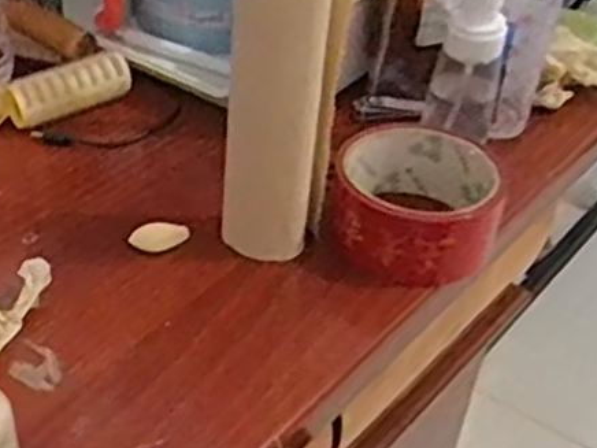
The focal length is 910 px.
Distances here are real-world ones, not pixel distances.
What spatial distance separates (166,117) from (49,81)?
8.5 cm

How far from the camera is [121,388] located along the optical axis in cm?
43.8

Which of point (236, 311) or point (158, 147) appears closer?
point (236, 311)

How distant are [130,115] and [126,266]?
159mm

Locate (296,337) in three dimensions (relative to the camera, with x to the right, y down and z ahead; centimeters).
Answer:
(-0.2, 6.0, 49.0)

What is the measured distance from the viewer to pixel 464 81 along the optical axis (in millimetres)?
594

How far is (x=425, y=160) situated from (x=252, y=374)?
0.573ft

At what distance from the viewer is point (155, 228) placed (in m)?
0.53

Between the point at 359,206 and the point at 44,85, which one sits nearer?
the point at 359,206

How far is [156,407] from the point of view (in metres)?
0.43

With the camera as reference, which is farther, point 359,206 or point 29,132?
point 29,132

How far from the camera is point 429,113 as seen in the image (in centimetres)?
63.7

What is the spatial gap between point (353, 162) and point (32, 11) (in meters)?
0.26

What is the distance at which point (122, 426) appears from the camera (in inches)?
16.51

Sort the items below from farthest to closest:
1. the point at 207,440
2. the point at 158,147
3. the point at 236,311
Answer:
1. the point at 158,147
2. the point at 236,311
3. the point at 207,440

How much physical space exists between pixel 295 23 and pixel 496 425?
106.4cm

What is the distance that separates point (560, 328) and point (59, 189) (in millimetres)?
1170

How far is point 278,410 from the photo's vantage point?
45.1 cm

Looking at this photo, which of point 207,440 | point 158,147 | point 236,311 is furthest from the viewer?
point 158,147

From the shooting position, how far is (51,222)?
0.53 metres

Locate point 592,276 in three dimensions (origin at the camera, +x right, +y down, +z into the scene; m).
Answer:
(0.489, 0.092, 1.690)

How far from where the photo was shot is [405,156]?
1.834ft

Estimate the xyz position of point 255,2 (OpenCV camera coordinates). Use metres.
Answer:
(-0.022, -0.104, 0.436)
